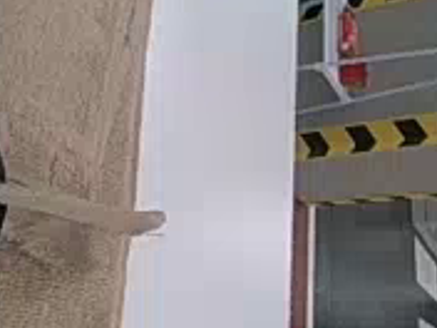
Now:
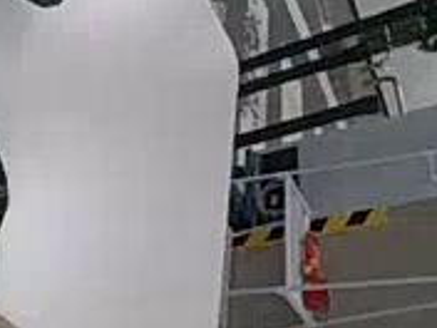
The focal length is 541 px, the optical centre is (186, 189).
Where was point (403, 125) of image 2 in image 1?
out of view
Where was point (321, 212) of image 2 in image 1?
out of view
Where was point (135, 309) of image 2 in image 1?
[235, 13]
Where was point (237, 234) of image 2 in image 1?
hidden
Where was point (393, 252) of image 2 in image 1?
[434, 24]
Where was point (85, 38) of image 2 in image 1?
out of view
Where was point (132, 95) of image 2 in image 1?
out of view
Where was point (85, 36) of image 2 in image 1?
out of view
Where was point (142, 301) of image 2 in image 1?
[240, 8]
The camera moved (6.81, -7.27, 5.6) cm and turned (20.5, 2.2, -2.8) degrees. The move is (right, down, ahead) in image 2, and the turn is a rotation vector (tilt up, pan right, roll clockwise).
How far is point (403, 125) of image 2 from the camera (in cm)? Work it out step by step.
Same point in image 1: out of view, so can't triangulate
Depth by eye ≈ 257.0 cm
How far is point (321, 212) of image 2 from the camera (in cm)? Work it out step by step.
Same point in image 1: out of view, so can't triangulate
Depth by eye ≈ 248.3 cm
